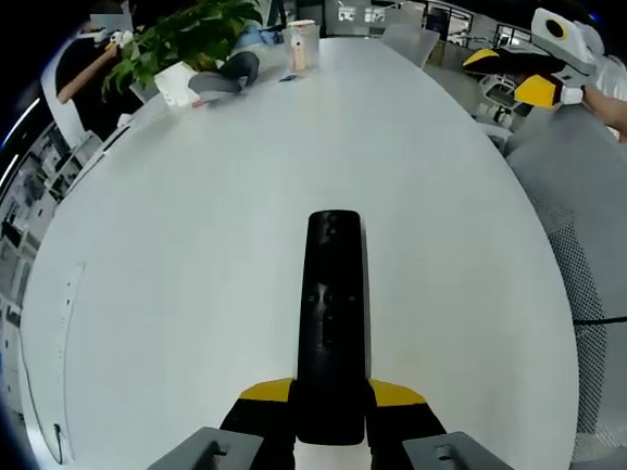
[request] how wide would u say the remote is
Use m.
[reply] 0.034 m or so.
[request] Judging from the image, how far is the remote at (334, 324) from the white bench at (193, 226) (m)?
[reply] It comes to 0.158 m.
